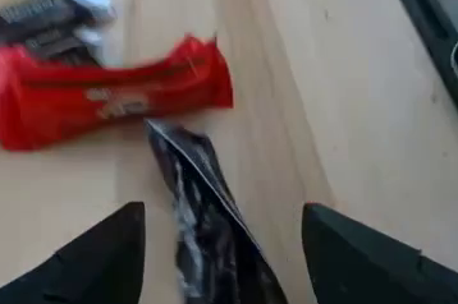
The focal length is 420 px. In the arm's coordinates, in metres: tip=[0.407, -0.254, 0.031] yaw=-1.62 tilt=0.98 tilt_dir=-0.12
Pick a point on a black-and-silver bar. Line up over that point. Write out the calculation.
Black-and-silver bar: at (19, 14)
Spot straight below the gripper: (218, 239)
Gap right in the image ≈ -0.082 m
Gap up in the image ≈ 0.104 m
Image right, in the arm's axes = (cos(yaw), sin(yaw)) = (cos(-1.62), sin(-1.62)) = (-0.049, -0.999)
Image up, in the arm's axes = (-sin(yaw), cos(yaw)) = (0.999, -0.049)
Move = gap right × image right + gap up × image up = -0.082 × (-0.049, -0.999) + 0.104 × (0.999, -0.049) = (0.108, 0.077) m
New position = tip + move = (0.407, -0.254) + (0.108, 0.077) = (0.515, -0.177) m
Length of the move = √(0.108² + 0.077²) = 0.133 m
Already lined up (within 0.02 m)? 0.133 ≥ 0.02, so no
